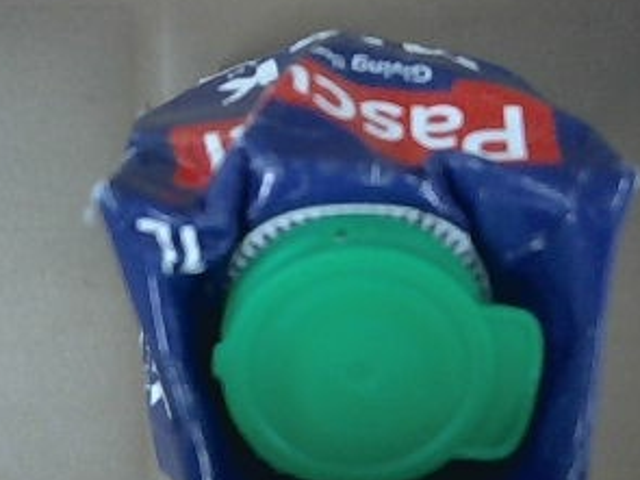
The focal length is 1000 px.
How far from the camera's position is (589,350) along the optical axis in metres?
0.120

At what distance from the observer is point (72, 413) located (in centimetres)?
32.1

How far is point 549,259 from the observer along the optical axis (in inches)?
4.63

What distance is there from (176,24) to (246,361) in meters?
0.204

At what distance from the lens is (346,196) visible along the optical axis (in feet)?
0.385

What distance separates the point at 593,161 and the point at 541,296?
0.019 metres

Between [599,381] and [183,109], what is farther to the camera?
[599,381]

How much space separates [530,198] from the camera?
117 millimetres

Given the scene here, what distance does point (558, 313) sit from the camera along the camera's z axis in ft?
0.388

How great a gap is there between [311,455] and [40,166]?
213mm

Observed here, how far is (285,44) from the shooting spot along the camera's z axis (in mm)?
299

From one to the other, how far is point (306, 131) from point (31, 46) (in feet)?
0.648

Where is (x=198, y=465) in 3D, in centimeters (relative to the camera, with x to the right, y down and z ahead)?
(-1.4, 2.6, 11.8)

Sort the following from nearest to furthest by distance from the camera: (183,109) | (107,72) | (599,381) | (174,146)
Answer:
1. (174,146)
2. (183,109)
3. (107,72)
4. (599,381)

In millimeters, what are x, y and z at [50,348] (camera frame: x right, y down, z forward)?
(-84, 34, 317)

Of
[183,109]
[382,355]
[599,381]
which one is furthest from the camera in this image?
[599,381]

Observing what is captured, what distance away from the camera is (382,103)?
0.133 meters

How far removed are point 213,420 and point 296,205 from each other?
0.026 meters

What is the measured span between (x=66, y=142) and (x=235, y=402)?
20.7 cm

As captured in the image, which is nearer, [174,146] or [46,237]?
[174,146]

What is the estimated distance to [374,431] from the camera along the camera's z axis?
0.371ft

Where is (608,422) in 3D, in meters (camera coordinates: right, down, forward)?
(0.091, 0.057, 0.328)

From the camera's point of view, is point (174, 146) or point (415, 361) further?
point (174, 146)
